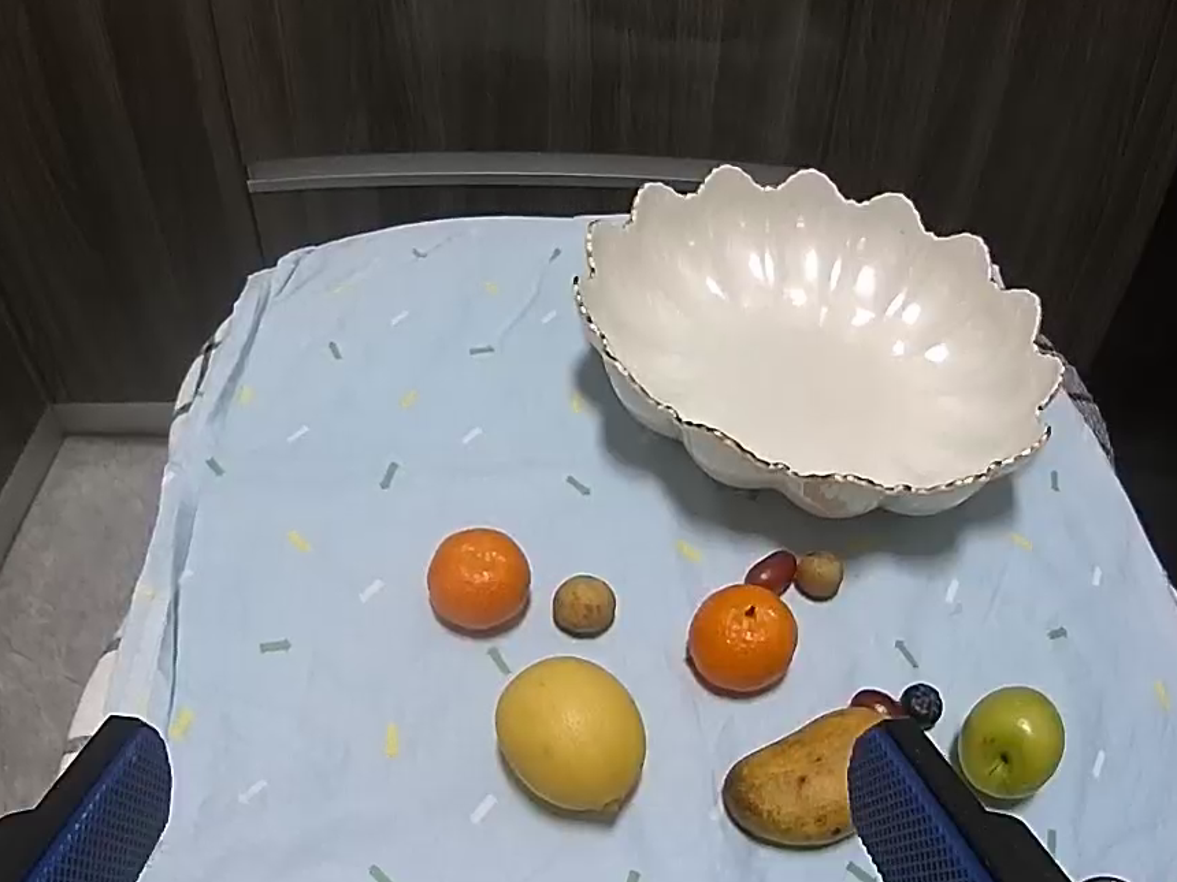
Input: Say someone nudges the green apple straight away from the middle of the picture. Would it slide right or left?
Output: Right.
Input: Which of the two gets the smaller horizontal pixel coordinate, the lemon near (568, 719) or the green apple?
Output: The lemon.
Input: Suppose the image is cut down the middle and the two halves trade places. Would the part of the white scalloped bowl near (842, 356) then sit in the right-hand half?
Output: No.
